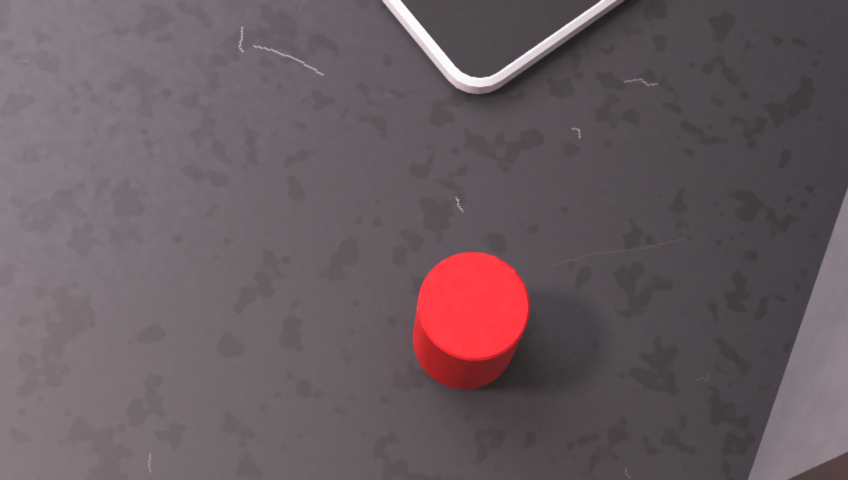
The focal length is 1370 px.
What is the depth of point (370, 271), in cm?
37.7
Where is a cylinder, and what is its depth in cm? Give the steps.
Position in the image: (469, 319)
Edges: (419, 298), (518, 343)
Span in pixels = sqrt((518 - 419)^2 + (343 - 298)^2) = 109 px
Physical span: about 2.7 cm
Distance = focal length * physical span / span in pixels = 1370 * 2.7 / 109 = 33.9 cm
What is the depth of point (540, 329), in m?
0.375
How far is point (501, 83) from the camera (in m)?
0.392
